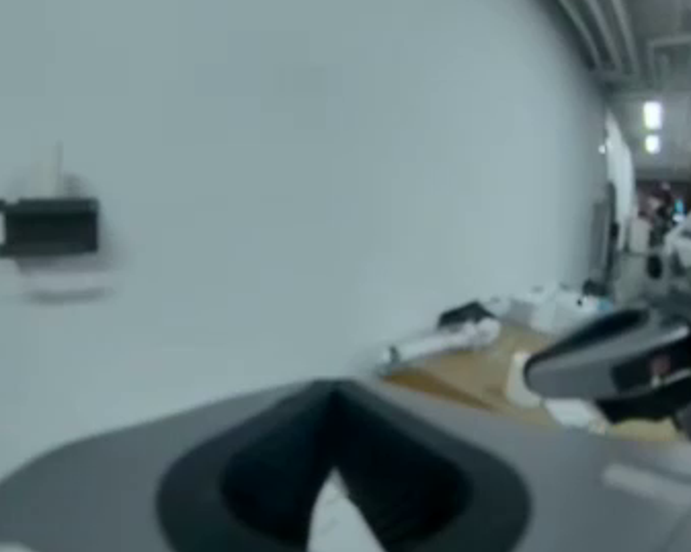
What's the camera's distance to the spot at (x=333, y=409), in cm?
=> Looks like 11 centimetres.
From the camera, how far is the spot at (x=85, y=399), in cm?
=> Approximately 49 centimetres.
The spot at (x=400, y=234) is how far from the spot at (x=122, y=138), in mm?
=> It comes to 749 millimetres.
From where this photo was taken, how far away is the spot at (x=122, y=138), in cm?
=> The spot at (x=122, y=138) sits about 44 centimetres away.
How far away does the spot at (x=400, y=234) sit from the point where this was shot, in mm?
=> It's 913 millimetres away.
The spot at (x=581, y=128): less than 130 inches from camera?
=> yes
